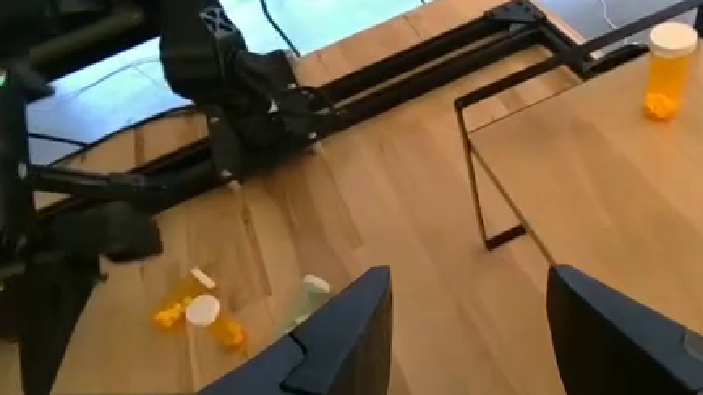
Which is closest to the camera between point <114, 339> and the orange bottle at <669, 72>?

The orange bottle at <669, 72> is closer to the camera.

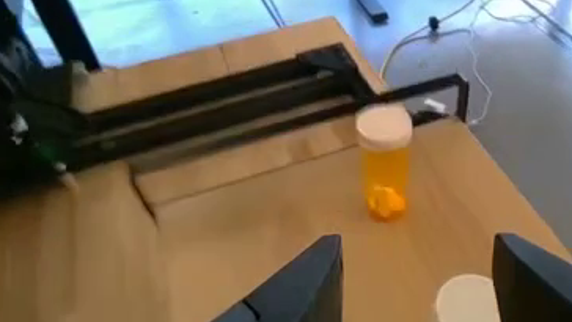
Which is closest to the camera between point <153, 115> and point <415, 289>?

Point <415, 289> is closer to the camera.

